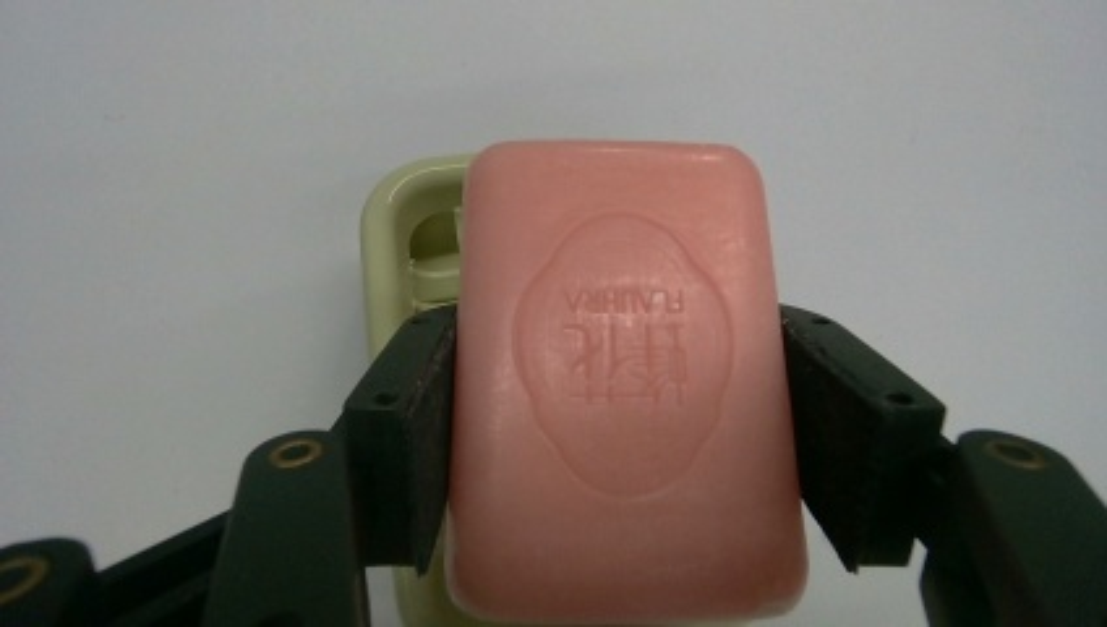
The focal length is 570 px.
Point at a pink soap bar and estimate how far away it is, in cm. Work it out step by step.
Pixel: (627, 523)
Endpoints: (458, 382), (784, 382)
Size in the image = 784 − 458 = 326 px
True size ≈ 4.3 cm
Distance from the camera = focal length × true size / size in the image = 570 × 4.3 / 326 = 7.5 cm
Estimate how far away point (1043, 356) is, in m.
0.18
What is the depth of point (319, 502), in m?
0.06
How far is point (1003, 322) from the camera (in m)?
0.18
